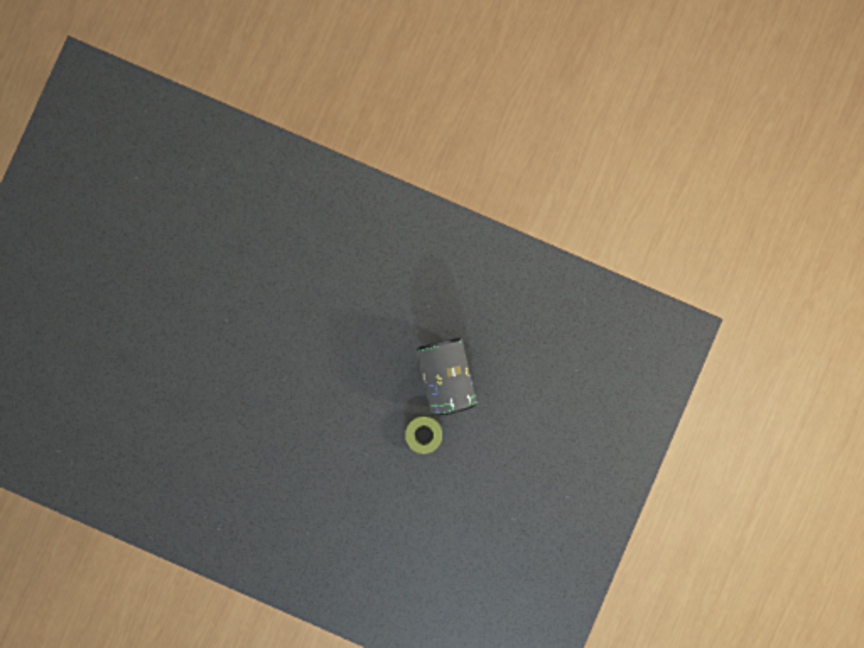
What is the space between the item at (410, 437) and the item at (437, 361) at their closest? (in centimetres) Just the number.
1.3

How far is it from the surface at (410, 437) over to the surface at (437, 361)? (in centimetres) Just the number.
14.3

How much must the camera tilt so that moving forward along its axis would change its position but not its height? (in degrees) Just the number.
89

